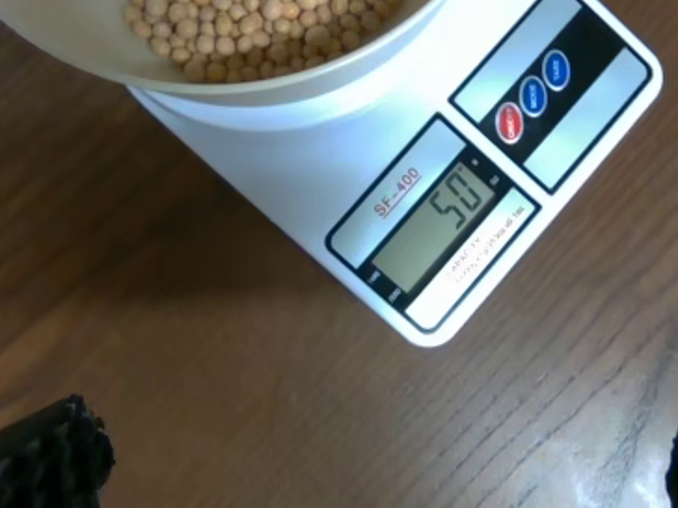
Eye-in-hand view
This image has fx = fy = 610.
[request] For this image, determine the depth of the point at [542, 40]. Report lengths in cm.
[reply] 23.4 cm
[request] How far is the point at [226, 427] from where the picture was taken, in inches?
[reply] 10.0 in
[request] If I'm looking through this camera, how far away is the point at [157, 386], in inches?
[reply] 10.1 in
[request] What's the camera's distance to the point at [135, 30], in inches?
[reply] 8.5 in
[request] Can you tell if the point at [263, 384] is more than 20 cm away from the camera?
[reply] Yes
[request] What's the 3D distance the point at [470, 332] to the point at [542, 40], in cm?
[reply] 12.3 cm
